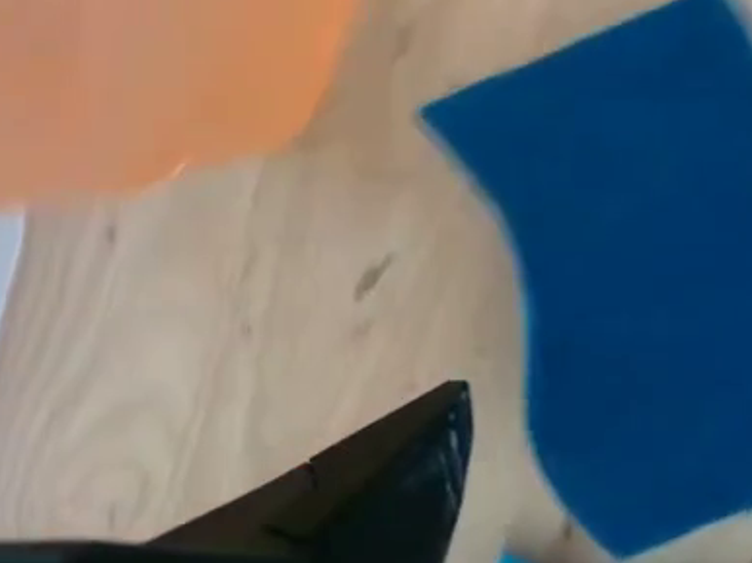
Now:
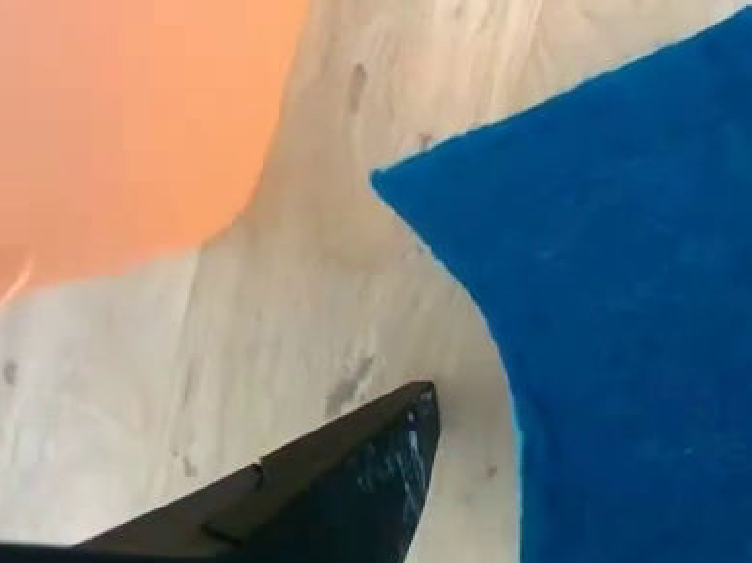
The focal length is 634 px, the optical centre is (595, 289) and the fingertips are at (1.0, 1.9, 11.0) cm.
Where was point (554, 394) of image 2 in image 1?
[550, 279]
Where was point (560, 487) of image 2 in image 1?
[553, 353]
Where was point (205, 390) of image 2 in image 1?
[261, 268]
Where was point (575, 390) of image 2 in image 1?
[566, 276]
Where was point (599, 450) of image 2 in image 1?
[585, 331]
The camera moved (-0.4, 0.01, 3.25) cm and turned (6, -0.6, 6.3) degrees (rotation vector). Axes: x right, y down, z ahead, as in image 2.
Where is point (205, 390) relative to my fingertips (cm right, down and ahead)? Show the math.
Match in image 1: (261, 268)
Lens distortion: small
Without the rotation = (261, 268) rotated by (-6, 0.6, -6.3) degrees = (271, 371)
Shift in x = 271 - 205 = 66 px
Pixels from centre = 271 - 595 = -324 px
Depth = (focal length · move right - pixels from centre · move ahead) / shift = (634 · (-0.4) - (-324) · 3.25) / 66 = (-253.6 - (-1053)) / 66 = 799.4 / 66 = 12.1 cm
Right of the camera = (x - centre x) · depth / focal length = (205 - 595) · 12.1 / 634 = -7.4 cm
Down from the camera = (y - centre y) · depth / focal length = (390 - 289) · 12.1 / 634 = 1.9 cm
Offset = (right, down, depth) - fingertips = (-7.4, 1.9, 12.1) - (1.0, 1.9, 11.0) = (-8.4, 0.0, 1.1) cm
Is that point where the fingertips would close? no
